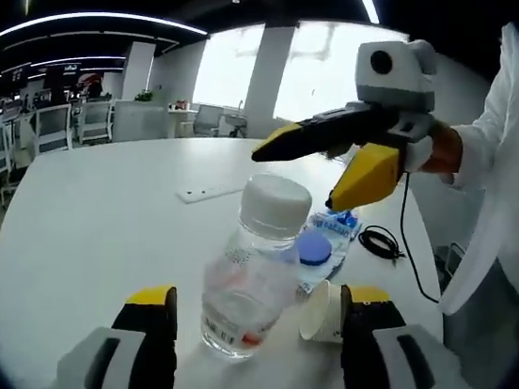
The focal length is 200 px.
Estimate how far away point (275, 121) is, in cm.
291.5
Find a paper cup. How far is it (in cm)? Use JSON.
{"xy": [321, 318], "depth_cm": 16.6}
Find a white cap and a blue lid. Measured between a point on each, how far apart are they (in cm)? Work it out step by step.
White cap: at (275, 203), depth ≈ 8.1 cm
Blue lid: at (314, 247), depth ≈ 33.4 cm
Difference across the image ≈ 12.2 cm
Depth difference = 33.4 - 8.1 = 25.3 cm
Total distance = √(difference across the image² + depth difference²) = √(12.2² + 25.3²) = 28.1 cm
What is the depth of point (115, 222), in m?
0.278
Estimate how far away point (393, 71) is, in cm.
10.9
